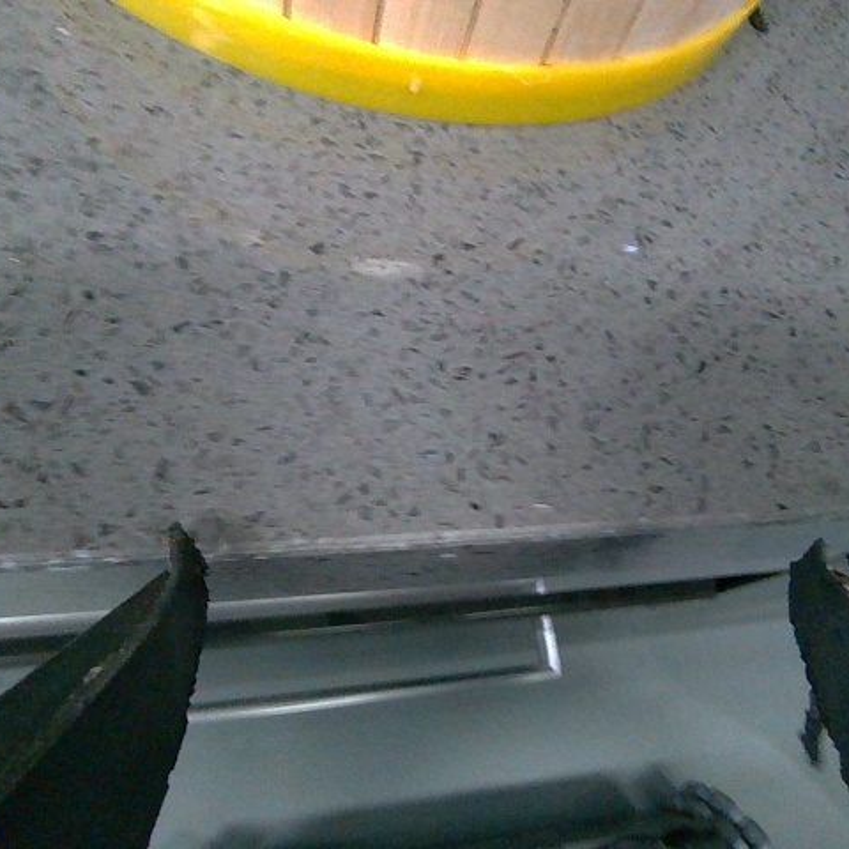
The TCP, moving up or down in the tool frame to center on the yellow-rimmed wooden steamer basket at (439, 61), needs to go 0.064 m up.
The remaining forward travel before the fingers are even with the yellow-rimmed wooden steamer basket is 0.082 m.
